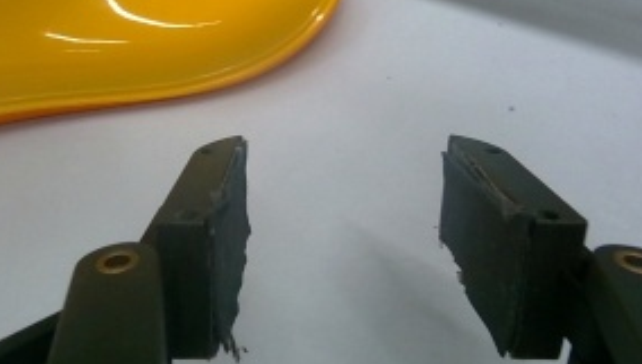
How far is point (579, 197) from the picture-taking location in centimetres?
14.0

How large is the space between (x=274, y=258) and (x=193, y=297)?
0.069 meters

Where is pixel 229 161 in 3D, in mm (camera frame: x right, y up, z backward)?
(-16, 4, -86)

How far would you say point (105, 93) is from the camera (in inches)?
6.70

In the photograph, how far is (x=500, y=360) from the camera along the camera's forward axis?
0.120 metres

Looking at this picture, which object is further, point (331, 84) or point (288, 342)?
point (331, 84)

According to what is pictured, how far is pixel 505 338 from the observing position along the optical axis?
8.0 centimetres

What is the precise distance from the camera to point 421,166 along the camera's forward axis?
150 millimetres

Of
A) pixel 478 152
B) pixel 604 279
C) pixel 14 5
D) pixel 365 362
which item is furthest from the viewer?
pixel 14 5

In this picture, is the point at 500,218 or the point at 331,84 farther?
the point at 331,84

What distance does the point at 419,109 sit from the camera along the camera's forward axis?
0.162 metres

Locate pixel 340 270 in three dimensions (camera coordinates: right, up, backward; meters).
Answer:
(0.005, -0.024, -0.135)

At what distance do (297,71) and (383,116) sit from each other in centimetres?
3.8

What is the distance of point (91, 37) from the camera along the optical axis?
0.163 m

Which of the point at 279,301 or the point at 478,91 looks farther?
the point at 478,91

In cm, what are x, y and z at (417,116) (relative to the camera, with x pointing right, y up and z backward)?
(3.1, 2.2, -16.1)

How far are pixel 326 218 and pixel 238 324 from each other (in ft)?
0.124

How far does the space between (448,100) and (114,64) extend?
0.376 ft

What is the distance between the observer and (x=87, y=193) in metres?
0.156

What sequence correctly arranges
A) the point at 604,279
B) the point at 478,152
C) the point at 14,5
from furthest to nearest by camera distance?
the point at 14,5, the point at 478,152, the point at 604,279

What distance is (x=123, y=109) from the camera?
17.5 centimetres

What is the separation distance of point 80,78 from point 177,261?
0.414 ft
